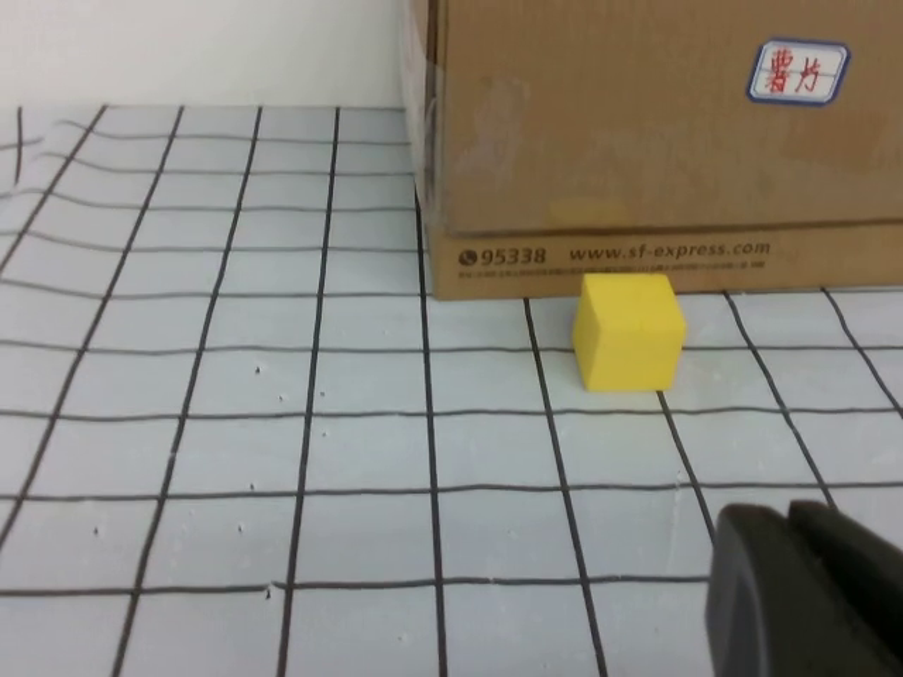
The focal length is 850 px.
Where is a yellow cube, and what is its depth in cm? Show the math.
Position in the image: (631, 332)
Endpoints: (629, 274), (629, 391)
Size in pixels = 391 − 274 = 117 px
True size ≈ 5.1 cm
Distance = focal length × true size ÷ size in pixels = 850 × 5.1 ÷ 117 = 37.1 cm
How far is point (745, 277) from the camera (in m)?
0.429
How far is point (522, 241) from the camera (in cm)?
39.6
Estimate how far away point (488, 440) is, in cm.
34.8
